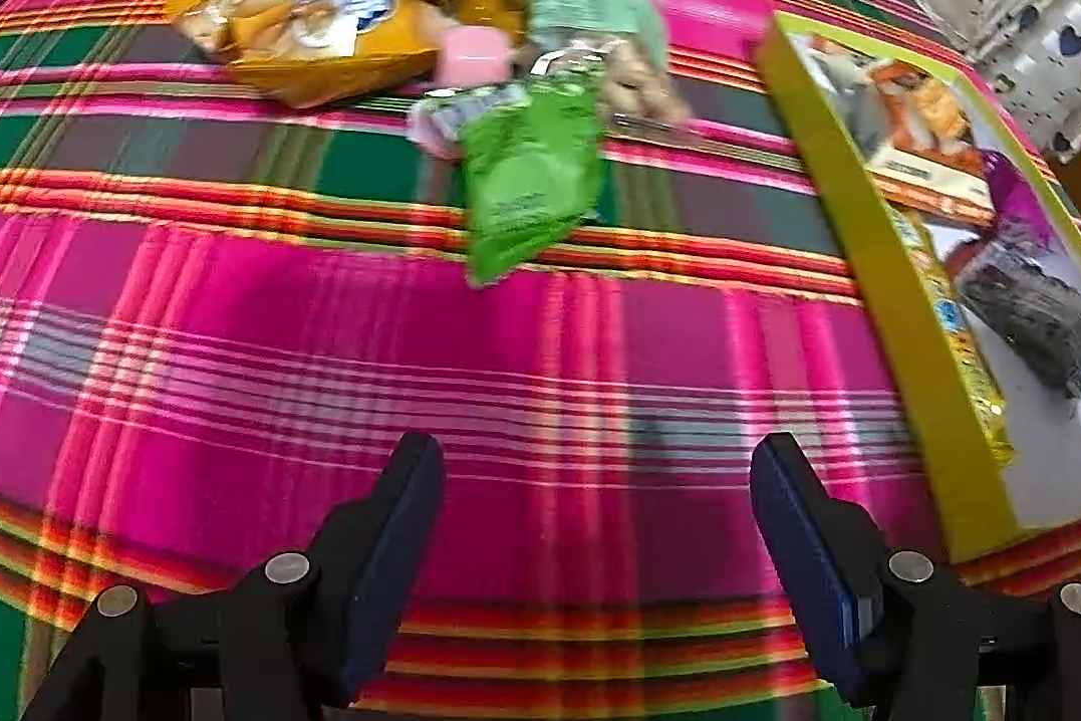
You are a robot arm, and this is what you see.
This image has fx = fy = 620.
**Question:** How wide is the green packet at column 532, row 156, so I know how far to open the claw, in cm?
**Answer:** 4.3 centimetres

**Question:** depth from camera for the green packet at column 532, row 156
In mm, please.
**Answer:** 185 millimetres

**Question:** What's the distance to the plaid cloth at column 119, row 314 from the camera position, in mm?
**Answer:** 154 millimetres

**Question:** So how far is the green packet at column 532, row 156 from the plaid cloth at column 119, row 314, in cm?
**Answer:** 14.4 centimetres

